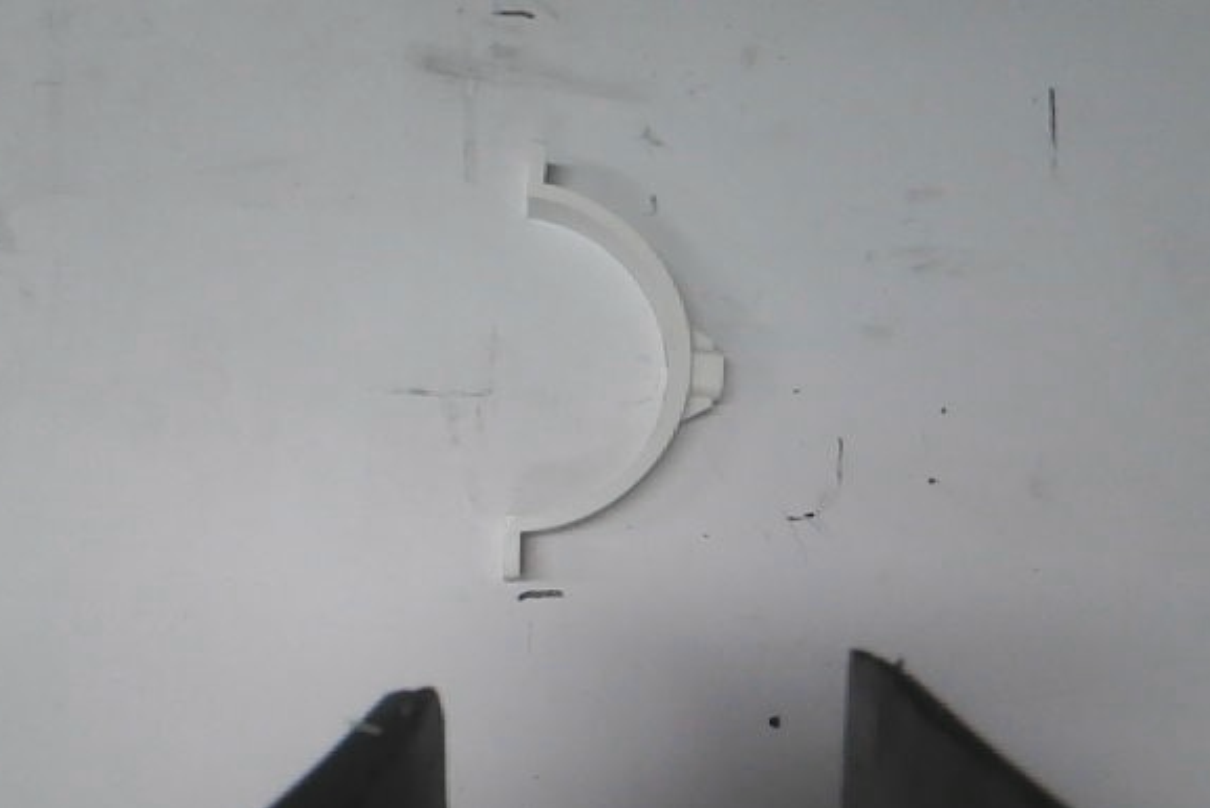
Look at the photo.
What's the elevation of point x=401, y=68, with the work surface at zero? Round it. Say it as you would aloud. zero inches
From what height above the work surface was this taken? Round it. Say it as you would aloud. fourteen inches
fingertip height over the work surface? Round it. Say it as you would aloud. ten inches
